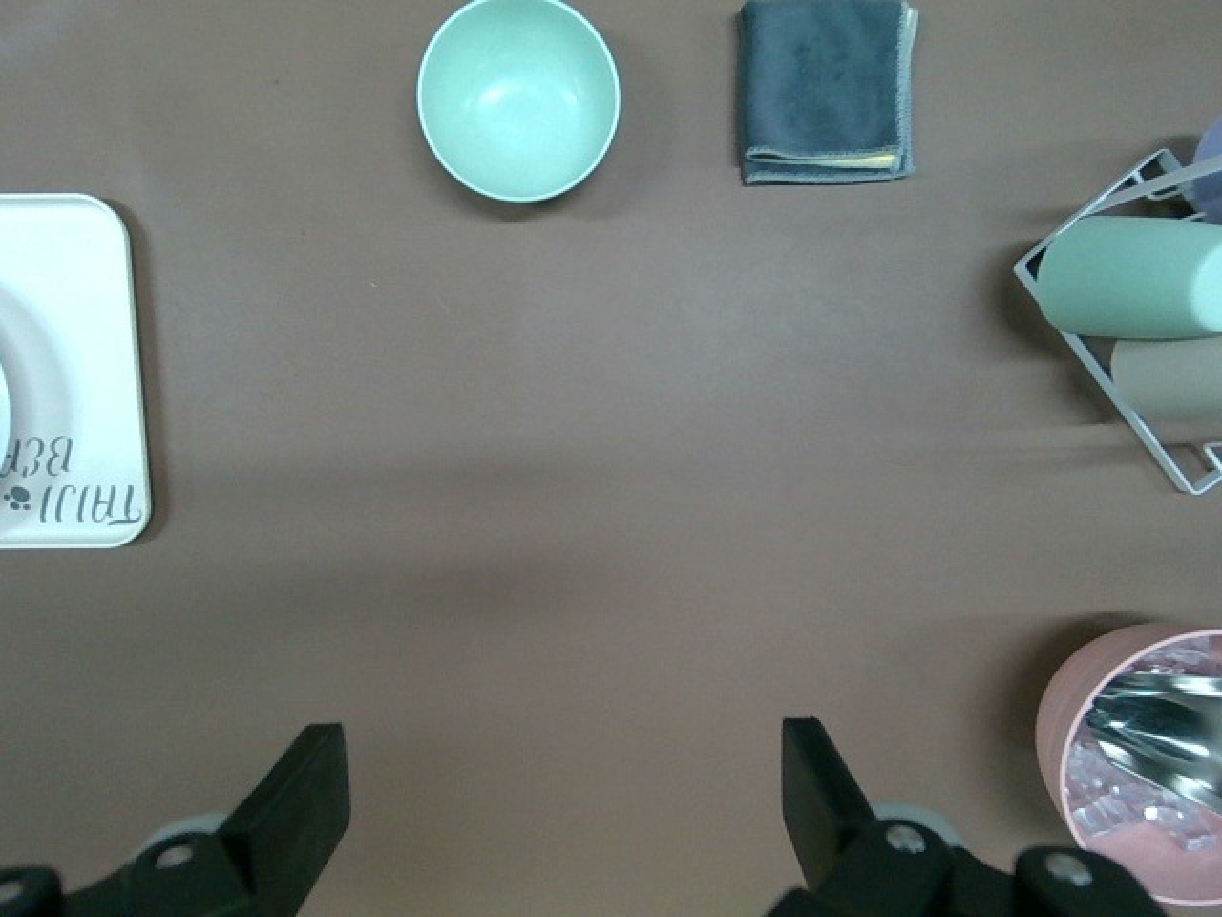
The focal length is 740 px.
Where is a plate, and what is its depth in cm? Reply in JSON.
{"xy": [73, 467], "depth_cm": 57.0}
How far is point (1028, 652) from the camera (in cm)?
58.2
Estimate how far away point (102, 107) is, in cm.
54.2
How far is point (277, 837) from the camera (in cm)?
11.8
